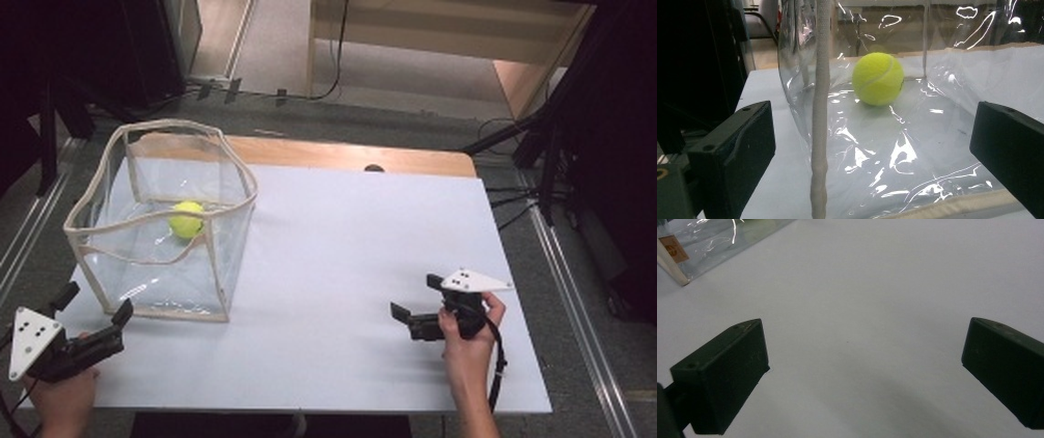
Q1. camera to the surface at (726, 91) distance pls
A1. Roughly 1010 mm.

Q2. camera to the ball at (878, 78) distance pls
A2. Roughly 270 mm.

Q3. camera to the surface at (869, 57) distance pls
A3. Roughly 277 mm.

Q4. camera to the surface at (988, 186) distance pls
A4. Roughly 186 mm.

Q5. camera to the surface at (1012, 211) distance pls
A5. Roughly 166 mm.

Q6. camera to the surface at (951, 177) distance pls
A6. Roughly 194 mm.

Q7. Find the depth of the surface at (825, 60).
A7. Roughly 99 mm.

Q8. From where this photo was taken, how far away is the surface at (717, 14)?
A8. Roughly 864 mm.

